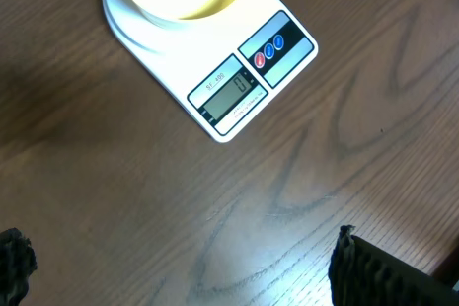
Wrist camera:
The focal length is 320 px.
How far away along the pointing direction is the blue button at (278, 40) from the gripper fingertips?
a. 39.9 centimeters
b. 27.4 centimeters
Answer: b
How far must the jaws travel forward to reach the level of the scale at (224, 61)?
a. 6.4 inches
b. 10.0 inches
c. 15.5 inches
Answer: b
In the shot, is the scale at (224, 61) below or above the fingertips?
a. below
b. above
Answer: b
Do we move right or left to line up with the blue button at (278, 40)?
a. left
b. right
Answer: b
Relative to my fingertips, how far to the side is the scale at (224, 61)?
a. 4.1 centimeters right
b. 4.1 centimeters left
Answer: a
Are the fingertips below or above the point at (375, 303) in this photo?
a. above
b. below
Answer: a
